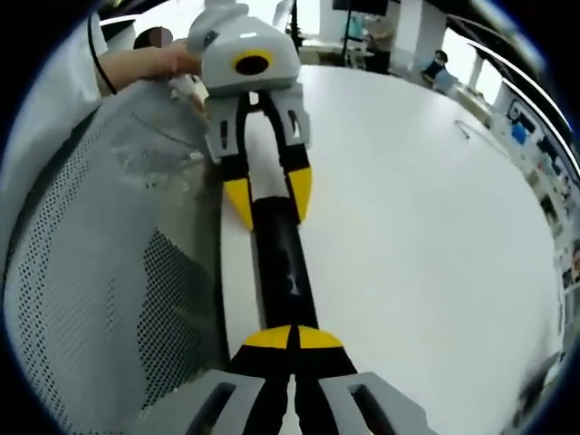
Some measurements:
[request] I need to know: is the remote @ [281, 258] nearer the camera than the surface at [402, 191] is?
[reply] yes
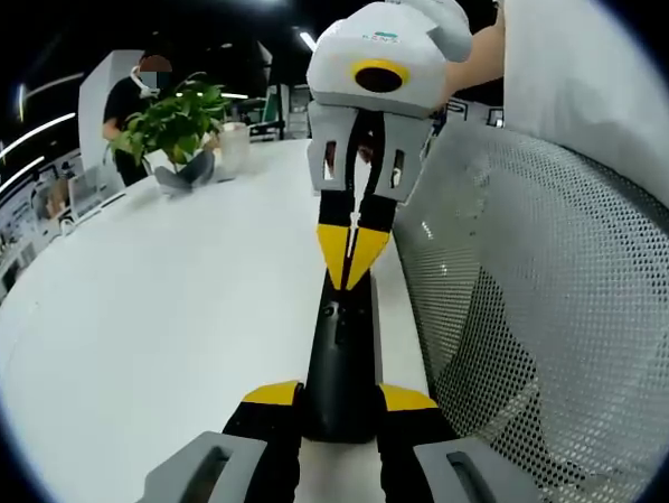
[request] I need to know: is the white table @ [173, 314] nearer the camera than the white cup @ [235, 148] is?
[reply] yes
